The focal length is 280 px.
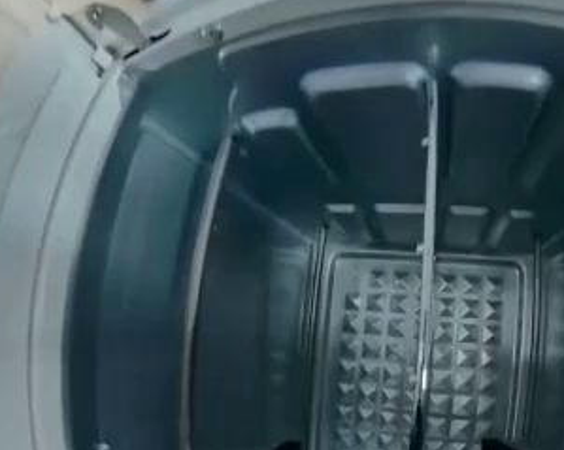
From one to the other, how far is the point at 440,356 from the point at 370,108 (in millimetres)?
218

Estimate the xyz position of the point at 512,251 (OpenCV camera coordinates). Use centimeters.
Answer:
(19.5, 1.3, 19.5)

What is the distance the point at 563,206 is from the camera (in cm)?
11.4

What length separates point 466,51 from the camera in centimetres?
7.1

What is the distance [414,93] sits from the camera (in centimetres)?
9.3

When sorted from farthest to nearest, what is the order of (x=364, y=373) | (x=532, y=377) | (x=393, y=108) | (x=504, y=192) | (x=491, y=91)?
1. (x=364, y=373)
2. (x=532, y=377)
3. (x=504, y=192)
4. (x=393, y=108)
5. (x=491, y=91)

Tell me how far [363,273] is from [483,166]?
0.600 ft

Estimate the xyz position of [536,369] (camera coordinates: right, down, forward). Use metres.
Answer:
(0.206, 0.115, 0.151)

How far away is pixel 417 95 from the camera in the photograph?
93 mm

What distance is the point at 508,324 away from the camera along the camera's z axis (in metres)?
0.186

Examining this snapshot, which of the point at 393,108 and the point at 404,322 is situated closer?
the point at 393,108

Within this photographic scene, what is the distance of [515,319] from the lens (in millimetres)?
184

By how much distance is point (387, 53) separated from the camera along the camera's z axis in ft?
0.275

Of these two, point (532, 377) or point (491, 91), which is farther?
point (532, 377)

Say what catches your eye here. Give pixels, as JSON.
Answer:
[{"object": "wire rack", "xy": [423, 373]}]

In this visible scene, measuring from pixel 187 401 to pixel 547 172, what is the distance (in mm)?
197

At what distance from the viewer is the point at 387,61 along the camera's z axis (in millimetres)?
86

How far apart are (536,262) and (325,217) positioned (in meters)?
0.189
